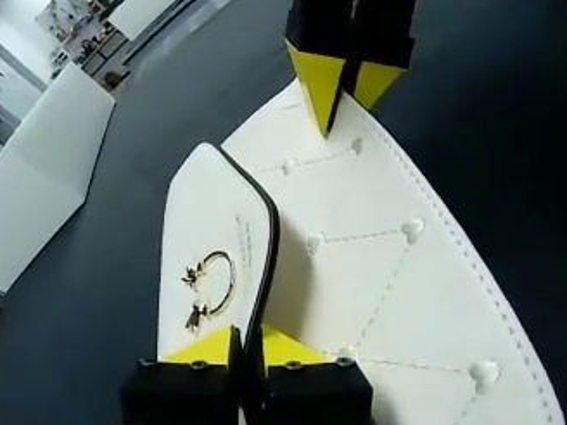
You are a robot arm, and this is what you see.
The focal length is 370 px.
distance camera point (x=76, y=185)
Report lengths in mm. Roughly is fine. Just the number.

480

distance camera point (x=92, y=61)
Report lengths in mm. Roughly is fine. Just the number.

4723

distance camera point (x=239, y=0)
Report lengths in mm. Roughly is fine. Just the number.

609

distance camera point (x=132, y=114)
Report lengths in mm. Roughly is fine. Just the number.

590

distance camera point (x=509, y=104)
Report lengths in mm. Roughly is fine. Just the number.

168

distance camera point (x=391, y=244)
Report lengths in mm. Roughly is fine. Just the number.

109

